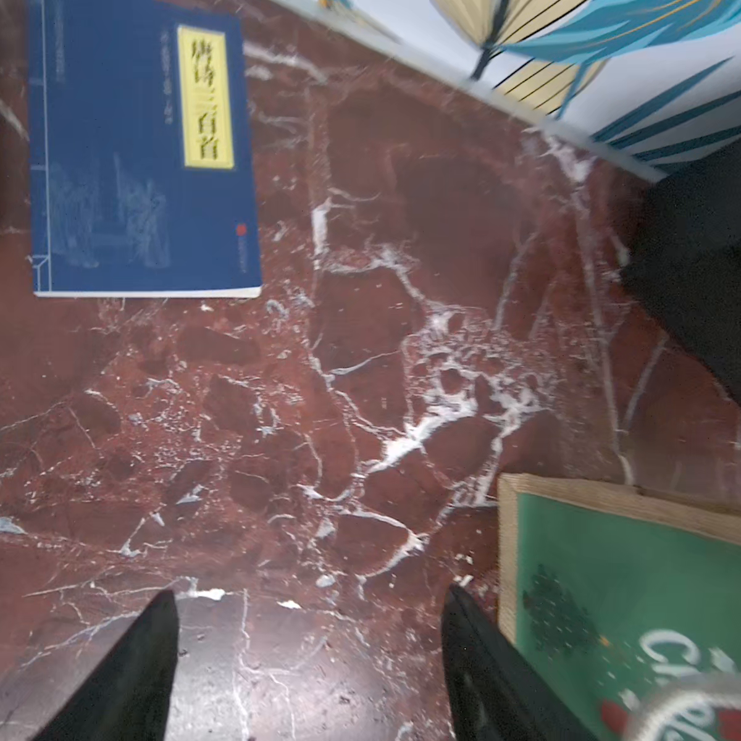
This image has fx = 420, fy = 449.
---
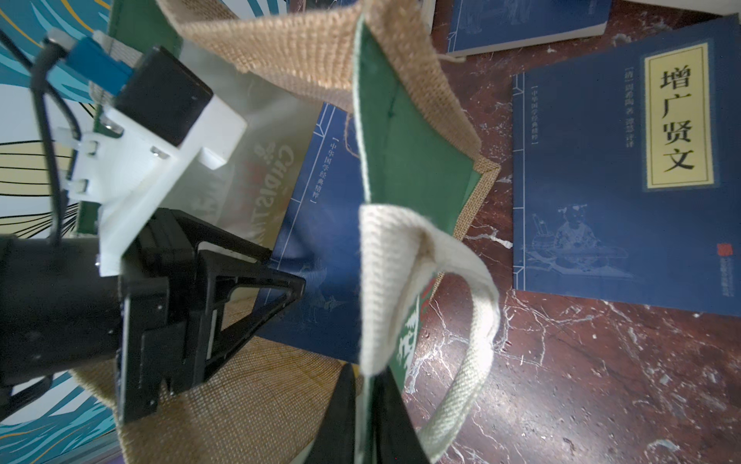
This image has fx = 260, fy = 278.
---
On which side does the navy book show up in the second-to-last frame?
left
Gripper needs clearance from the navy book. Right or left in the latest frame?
left
